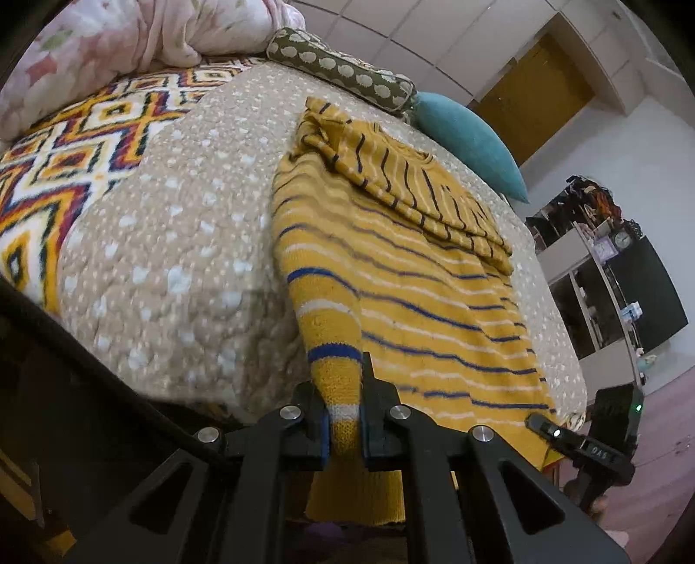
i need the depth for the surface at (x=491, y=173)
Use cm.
Roughly 60.5 centimetres.
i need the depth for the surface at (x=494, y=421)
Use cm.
Roughly 19.5 centimetres.
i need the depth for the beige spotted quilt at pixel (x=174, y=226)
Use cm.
Roughly 16.2 centimetres.
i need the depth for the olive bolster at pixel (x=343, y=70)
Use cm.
Roughly 49.4 centimetres.
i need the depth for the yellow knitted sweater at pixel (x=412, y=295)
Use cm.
Roughly 22.9 centimetres.
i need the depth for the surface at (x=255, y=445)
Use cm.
Roughly 6.3 centimetres.
